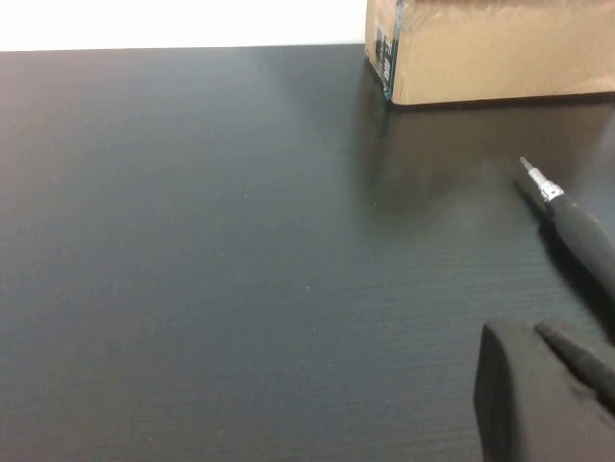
Which one's further back, the point at (109,214) or the point at (238,148)? Answer: the point at (238,148)
Camera distance of the point at (212,359) in inches? Answer: 10.8 in
How distant is the point at (109,214) from the point at (525,224) in inches? Answer: 10.0 in
Figure out whether the point at (47,247) or the point at (316,166) is nearer the camera. Answer: the point at (47,247)
Give me the depth of the point at (525,224). In inches, please. Answer: 14.1 in
Not the pixel distance, the real one: how far is the point at (196,237) from the point at (316,166) in inches? Answer: 4.2 in
How far from the camera would you say the point at (196,237) is in inches? Answer: 13.4 in
